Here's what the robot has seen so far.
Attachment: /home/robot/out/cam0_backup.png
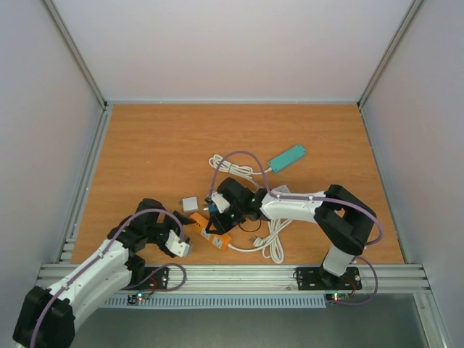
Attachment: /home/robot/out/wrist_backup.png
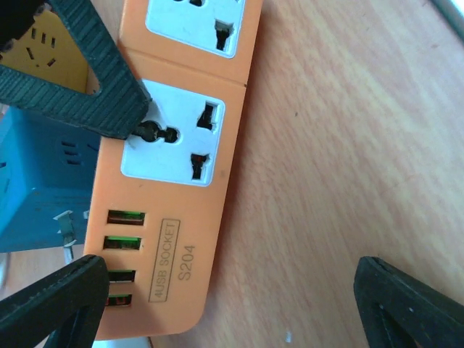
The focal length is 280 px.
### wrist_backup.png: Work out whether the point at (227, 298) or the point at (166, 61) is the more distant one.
The point at (227, 298).

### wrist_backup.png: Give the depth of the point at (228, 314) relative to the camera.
128 mm.

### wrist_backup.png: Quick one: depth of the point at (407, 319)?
67 mm.

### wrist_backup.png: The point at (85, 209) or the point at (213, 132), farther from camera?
The point at (85, 209).

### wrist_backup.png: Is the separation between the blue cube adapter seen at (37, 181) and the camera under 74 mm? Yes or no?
No.

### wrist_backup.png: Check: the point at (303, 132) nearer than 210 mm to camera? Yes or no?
Yes.

